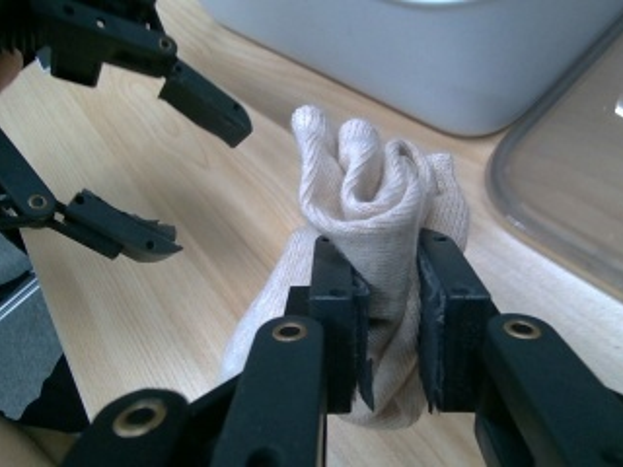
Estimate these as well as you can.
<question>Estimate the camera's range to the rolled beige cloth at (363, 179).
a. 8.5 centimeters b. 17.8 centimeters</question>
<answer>a. 8.5 centimeters</answer>
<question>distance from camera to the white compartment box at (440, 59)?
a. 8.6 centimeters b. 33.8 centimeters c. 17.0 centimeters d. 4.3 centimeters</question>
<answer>c. 17.0 centimeters</answer>
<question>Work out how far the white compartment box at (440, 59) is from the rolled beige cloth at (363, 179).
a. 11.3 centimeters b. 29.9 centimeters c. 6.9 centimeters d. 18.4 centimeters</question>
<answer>a. 11.3 centimeters</answer>
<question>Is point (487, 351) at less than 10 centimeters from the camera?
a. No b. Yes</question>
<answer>b. Yes</answer>
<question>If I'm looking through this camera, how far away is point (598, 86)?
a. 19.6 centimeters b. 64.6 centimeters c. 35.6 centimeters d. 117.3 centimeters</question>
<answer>a. 19.6 centimeters</answer>
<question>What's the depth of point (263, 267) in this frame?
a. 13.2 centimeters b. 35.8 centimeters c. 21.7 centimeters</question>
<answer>c. 21.7 centimeters</answer>
